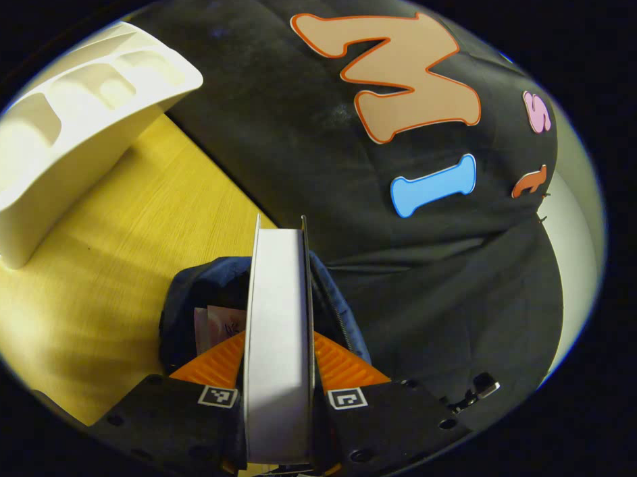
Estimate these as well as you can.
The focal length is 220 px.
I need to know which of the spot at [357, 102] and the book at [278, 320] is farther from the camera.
the spot at [357, 102]

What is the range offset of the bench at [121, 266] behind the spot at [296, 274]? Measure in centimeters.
approx. 8.6 cm

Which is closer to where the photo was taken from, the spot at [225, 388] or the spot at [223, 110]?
the spot at [225, 388]

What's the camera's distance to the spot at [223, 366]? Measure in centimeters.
approx. 7.9 cm

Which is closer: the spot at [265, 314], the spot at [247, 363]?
the spot at [247, 363]

